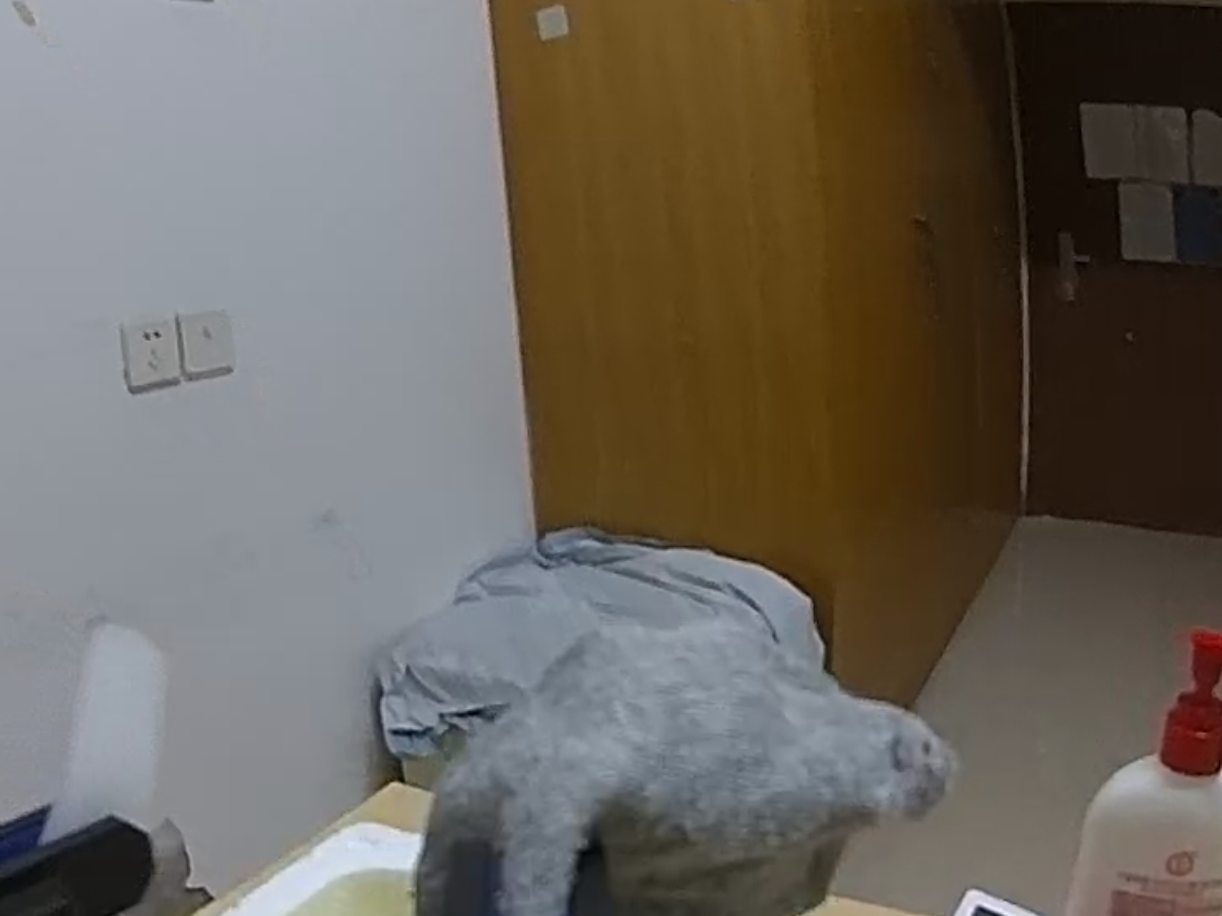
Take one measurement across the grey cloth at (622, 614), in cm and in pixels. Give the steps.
True size: about 68.4 cm
Endpoints: (378, 668), (787, 579)
Apparent size = sqrt((787 - 378)^2 + (668 - 579)^2) = 419 px
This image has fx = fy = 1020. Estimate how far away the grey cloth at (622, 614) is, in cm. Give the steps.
Depth = focal length * true size / apparent size = 1020 * 68.4 / 419 = 166.5 cm
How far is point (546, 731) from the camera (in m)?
0.131
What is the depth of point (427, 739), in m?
1.532
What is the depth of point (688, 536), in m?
1.797
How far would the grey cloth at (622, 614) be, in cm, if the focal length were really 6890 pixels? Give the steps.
Depth = focal length * true size / apparent size = 6890 * 68.4 / 419 = 1124.8 cm
